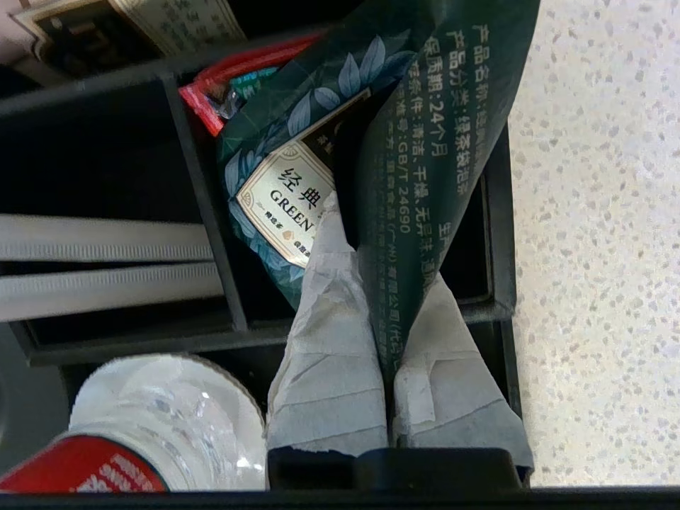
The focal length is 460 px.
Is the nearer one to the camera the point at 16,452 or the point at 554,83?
the point at 554,83

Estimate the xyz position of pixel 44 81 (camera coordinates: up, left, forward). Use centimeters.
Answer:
(5.9, 10.1, 15.3)

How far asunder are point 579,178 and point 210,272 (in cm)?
15.1

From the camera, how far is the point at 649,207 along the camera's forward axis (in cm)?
18.2

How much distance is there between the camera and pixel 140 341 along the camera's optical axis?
6.04 inches

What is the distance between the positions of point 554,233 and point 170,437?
171 millimetres

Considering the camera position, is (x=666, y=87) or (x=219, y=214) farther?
(x=666, y=87)

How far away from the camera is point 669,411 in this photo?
0.190 m

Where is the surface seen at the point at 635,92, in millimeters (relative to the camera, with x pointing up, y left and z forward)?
(63, -114, 178)

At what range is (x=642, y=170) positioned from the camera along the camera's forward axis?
0.180 meters

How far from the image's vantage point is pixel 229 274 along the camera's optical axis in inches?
5.29

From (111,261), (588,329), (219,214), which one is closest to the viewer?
(219,214)

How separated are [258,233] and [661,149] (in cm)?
15.9

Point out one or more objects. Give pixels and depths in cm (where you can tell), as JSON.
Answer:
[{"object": "dark teal sachet", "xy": [435, 128]}, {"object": "black compartment box", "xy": [499, 213], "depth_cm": 12.7}, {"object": "red packet", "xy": [216, 91], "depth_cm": 12.4}]

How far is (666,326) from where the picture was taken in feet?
0.609

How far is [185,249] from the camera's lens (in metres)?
0.171

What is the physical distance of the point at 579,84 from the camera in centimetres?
18.1

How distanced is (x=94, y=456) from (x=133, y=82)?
0.115m
